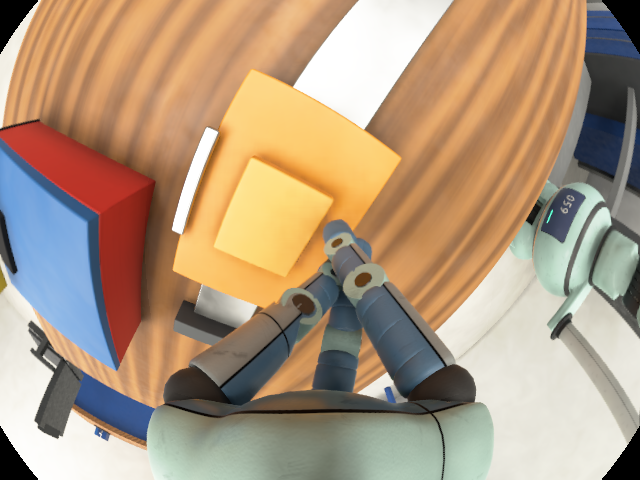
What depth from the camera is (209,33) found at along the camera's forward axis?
4.27 inches

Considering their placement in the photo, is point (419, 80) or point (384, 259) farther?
point (384, 259)

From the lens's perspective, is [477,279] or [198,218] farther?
[477,279]

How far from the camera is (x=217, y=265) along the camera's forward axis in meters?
0.17

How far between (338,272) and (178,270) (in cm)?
14.5

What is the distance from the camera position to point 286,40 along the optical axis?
12.4 centimetres

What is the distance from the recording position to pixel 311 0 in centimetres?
10.5

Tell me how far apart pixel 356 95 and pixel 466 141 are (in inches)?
5.09

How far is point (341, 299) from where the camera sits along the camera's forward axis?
4.19 inches

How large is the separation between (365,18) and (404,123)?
9.9 cm

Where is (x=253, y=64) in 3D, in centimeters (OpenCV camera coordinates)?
(-5.2, -13.7, 13.0)

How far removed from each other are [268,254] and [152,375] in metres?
0.45

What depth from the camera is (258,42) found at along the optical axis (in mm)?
121

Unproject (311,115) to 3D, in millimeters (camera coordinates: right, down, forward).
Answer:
(-5, -78, 124)

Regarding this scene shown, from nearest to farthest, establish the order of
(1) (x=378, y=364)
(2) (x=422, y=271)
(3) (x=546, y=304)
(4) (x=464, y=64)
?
(4) (x=464, y=64), (2) (x=422, y=271), (1) (x=378, y=364), (3) (x=546, y=304)

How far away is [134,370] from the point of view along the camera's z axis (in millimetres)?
307

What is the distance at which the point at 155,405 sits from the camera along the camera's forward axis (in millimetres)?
412

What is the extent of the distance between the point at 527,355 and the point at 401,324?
9.351 ft

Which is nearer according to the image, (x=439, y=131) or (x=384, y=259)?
(x=439, y=131)

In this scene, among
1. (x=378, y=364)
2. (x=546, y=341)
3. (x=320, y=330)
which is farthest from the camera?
(x=546, y=341)

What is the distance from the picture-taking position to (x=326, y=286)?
9.8 centimetres

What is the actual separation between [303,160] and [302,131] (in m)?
0.02

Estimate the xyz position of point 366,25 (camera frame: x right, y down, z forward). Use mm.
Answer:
(36, -166, 113)
